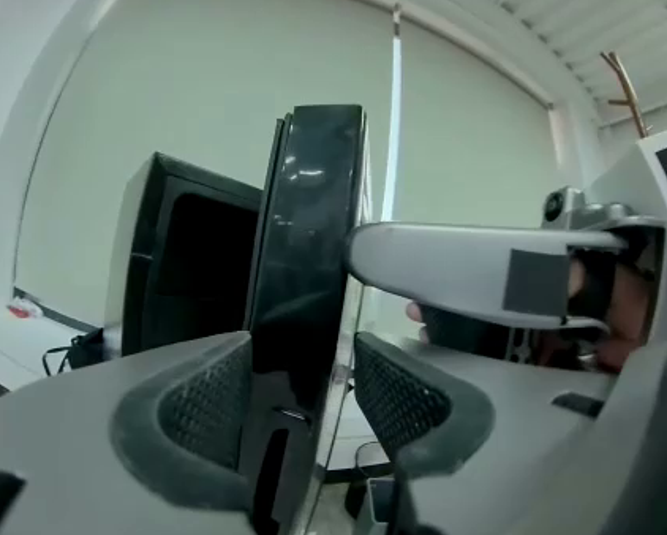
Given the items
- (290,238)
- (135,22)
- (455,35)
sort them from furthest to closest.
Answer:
(455,35) > (135,22) > (290,238)

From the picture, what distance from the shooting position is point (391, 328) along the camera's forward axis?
1.16 m

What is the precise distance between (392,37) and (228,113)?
111.8cm

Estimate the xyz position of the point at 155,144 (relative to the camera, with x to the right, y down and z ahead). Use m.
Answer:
(-0.742, -0.484, 0.741)

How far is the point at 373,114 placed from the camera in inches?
40.15

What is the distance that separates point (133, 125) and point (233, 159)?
0.50m

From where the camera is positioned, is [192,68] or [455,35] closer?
[192,68]

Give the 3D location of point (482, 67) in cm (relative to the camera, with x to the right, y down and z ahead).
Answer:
(118.4, -139.9, 125.5)

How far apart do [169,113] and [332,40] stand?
3.042 ft

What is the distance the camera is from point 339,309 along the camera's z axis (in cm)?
11.7

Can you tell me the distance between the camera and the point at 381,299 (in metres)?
1.12

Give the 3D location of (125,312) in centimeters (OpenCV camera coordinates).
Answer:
(-20.7, 5.7, 19.5)

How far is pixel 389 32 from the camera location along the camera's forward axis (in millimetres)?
1004

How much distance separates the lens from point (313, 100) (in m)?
0.92

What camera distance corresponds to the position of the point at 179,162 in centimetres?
20.8

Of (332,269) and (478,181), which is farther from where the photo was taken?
(478,181)

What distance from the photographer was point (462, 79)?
3.908 ft

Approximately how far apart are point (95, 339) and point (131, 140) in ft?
2.68

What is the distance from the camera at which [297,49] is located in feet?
2.83

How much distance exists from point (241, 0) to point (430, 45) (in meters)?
1.22

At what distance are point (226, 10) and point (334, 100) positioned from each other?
0.81 m

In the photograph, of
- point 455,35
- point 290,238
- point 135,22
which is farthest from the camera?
point 455,35

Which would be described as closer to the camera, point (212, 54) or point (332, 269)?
point (332, 269)
